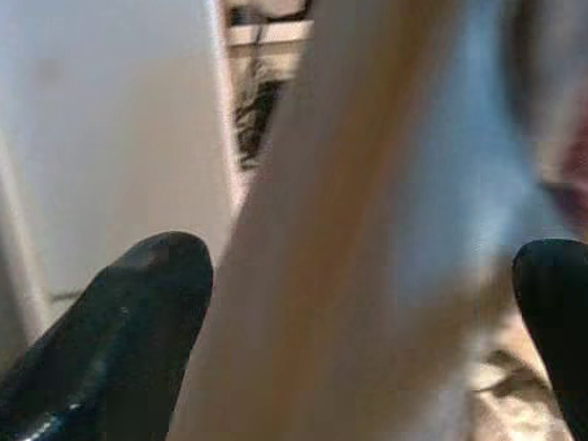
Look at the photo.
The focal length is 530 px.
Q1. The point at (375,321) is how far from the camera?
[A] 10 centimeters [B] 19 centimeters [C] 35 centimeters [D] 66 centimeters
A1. [A]

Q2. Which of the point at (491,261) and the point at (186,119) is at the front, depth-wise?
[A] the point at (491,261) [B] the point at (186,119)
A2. [A]

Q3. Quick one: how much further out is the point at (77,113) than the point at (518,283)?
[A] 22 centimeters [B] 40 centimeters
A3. [A]

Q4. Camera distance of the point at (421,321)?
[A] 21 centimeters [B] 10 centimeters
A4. [B]

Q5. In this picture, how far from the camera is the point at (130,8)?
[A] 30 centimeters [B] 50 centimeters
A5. [A]

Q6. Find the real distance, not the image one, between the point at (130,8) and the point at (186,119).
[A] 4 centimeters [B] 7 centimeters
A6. [B]

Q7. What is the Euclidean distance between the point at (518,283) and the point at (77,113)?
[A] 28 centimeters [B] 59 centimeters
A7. [A]

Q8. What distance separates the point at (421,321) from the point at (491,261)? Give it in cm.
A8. 2 centimeters

